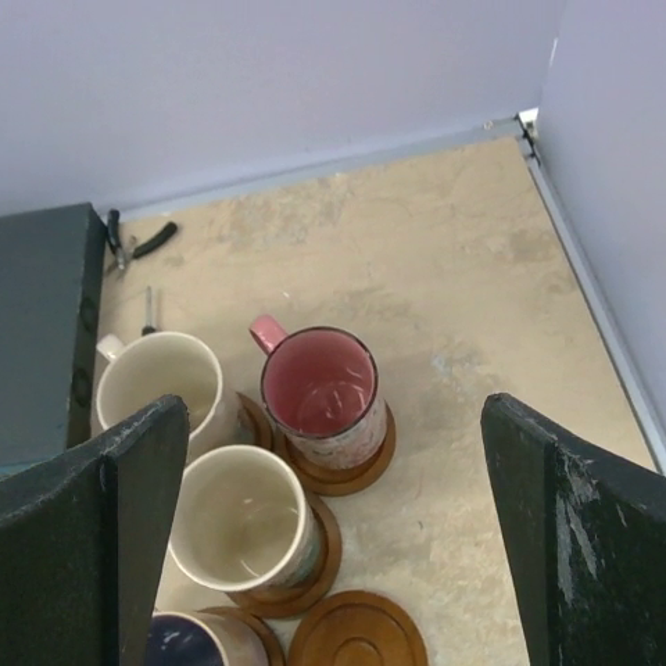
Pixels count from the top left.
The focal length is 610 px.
Q1. Left or right: which way must the jaws travel to line up with the coaster at (357, 630)?
A1. right

Q2. Euclidean distance, fingertips → the cream mug at (164, 364), in centimeters? Round it.
A2. 34 centimeters

Q3. Quick one: depth of the coaster at (357, 630), in centimeters? Round it.
A3. 47 centimeters

